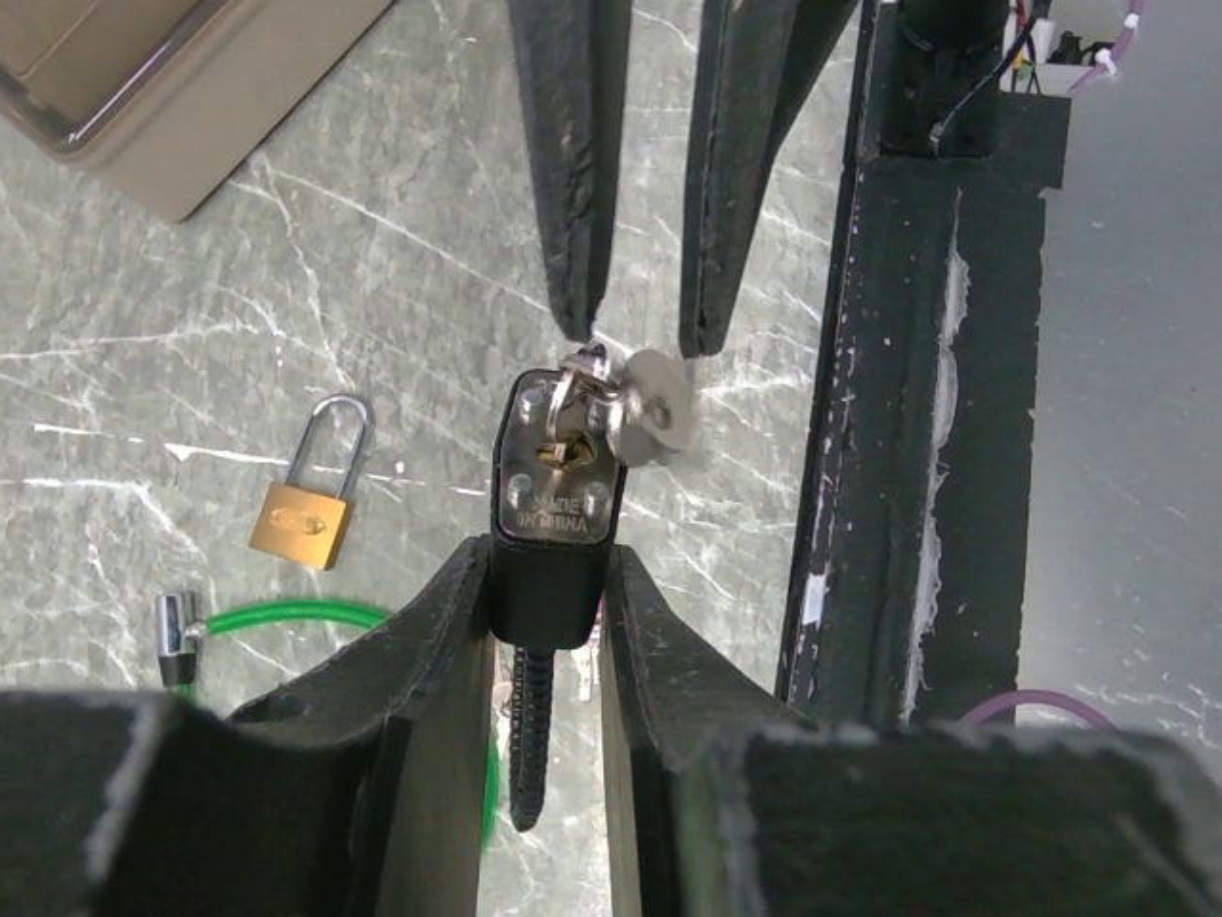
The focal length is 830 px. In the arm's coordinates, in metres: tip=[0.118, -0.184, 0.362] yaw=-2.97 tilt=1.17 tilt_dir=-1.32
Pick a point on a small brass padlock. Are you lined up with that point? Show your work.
Small brass padlock: pixel (302, 520)
Spot straight below the gripper: (556, 560)
Offset right in the image ≈ -0.238 m
Offset up in the image ≈ 0.083 m
Image right, in the arm's axes = (cos(yaw), sin(yaw)) = (cos(-2.97), sin(-2.97)) = (-0.985, -0.171)
Image up, in the arm's axes = (-sin(yaw), cos(yaw)) = (0.171, -0.985)
Move = offset right · image right + offset up · image up = -0.238 · (-0.985, -0.171) + 0.083 · (0.171, -0.985) = (0.249, -0.041) m
New position = tip + move = (0.118, -0.184) + (0.249, -0.041) = (0.367, -0.225) m
Length of the move = √(0.249² + (-0.041)²) = 0.252 m
Lined up (within 0.02 m)? 0.252 ≥ 0.02, so no
